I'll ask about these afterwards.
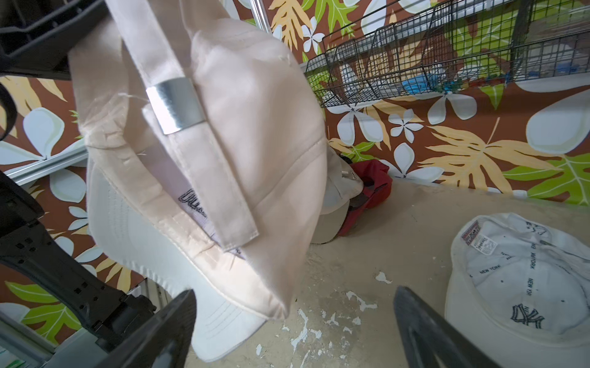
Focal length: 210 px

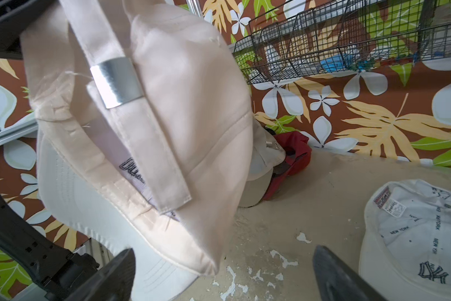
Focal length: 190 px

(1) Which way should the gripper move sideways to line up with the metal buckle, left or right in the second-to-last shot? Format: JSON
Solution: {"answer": "left"}
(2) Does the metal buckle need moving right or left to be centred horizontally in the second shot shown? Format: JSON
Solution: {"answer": "right"}
